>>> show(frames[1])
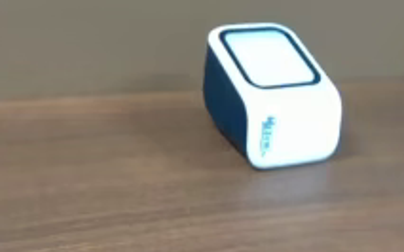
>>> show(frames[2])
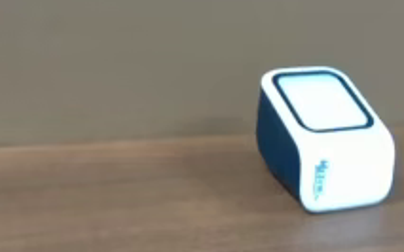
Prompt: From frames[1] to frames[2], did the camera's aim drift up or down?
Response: up

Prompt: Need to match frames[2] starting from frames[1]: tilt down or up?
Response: up

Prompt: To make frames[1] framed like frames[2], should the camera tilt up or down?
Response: up

